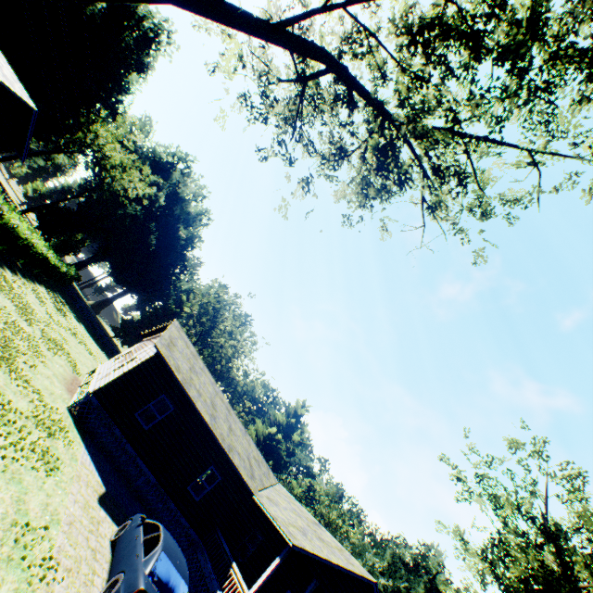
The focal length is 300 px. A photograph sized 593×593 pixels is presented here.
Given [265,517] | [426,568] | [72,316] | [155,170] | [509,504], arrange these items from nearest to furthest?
1. [265,517]
2. [509,504]
3. [72,316]
4. [426,568]
5. [155,170]

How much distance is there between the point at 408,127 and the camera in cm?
1041

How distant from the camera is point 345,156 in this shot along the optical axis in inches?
511

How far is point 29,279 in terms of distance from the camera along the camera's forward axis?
24.2 meters

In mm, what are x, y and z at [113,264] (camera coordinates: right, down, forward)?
(-33579, -5866, 54406)

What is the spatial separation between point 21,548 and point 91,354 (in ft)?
92.6

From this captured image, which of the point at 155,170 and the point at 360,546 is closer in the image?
the point at 360,546

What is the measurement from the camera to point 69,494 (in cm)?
902

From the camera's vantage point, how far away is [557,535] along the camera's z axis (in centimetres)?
1752

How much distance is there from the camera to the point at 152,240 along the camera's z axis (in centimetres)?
5597

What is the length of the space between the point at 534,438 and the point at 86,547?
2482cm

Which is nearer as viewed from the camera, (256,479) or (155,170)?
(256,479)

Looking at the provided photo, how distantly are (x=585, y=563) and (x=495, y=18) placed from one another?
25.5m

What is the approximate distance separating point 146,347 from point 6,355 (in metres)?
8.36

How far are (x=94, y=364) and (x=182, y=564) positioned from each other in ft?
84.2

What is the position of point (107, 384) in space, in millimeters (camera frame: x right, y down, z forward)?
(-9191, 4268, 14453)

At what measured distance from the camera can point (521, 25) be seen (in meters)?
7.49

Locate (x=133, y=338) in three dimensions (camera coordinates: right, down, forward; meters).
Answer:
(-41.41, 10.74, 75.50)

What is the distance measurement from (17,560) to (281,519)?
12.1 m

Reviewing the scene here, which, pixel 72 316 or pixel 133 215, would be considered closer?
pixel 72 316

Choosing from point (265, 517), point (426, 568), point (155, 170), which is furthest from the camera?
point (155, 170)

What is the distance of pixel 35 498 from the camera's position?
7.41 meters

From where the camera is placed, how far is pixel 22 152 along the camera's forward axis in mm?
23547
